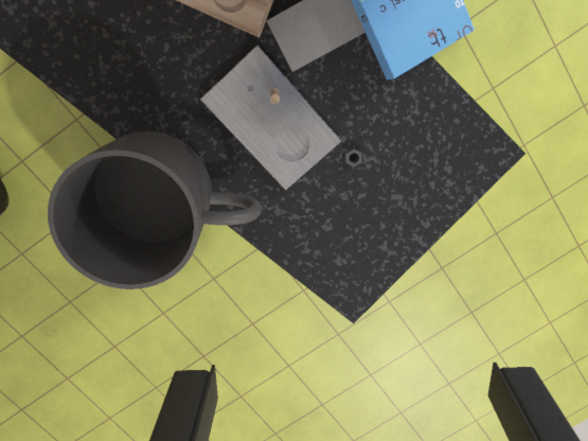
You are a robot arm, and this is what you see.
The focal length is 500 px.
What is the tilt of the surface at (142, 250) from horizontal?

89°.

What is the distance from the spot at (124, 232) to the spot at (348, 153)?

196 mm.

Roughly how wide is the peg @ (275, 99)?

6 mm.

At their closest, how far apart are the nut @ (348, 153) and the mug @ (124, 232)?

79 mm.

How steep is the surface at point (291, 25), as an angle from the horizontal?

0°.

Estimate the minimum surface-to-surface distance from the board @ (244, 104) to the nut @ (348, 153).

10 mm.

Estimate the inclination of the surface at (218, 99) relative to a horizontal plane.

0°.

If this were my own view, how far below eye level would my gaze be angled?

71°.

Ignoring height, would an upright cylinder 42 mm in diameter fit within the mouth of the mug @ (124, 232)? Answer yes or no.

Yes.

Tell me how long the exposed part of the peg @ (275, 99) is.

53 mm.

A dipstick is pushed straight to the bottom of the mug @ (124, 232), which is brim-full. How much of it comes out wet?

77 mm.

